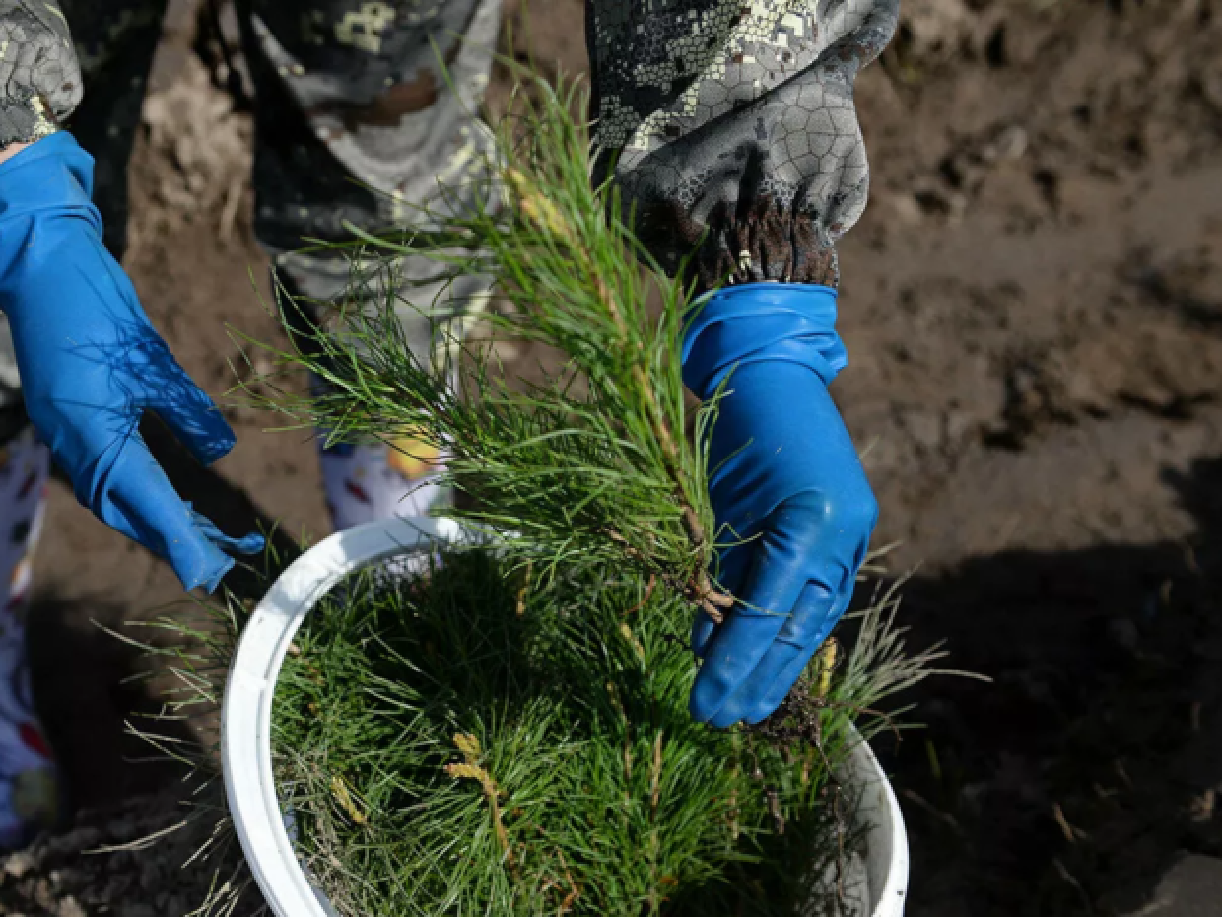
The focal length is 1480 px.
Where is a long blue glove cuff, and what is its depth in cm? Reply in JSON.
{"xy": [93, 355], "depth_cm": 74.4}
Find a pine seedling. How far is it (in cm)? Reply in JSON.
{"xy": [541, 421], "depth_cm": 67.9}
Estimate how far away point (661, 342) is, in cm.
61.1
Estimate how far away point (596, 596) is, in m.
0.796
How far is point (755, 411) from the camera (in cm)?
70.3
